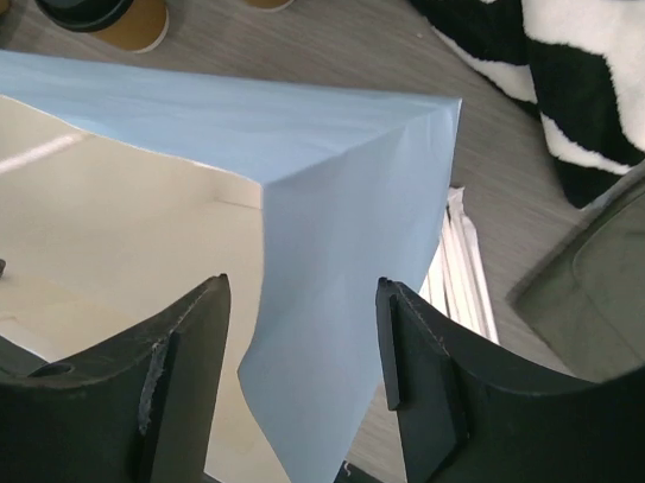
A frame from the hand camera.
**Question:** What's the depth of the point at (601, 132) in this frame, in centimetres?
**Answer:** Approximately 33.7 centimetres

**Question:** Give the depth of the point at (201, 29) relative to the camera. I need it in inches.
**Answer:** Approximately 16.9 inches

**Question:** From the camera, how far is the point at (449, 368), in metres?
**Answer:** Approximately 0.081 metres

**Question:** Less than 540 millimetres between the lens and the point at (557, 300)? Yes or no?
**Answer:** Yes

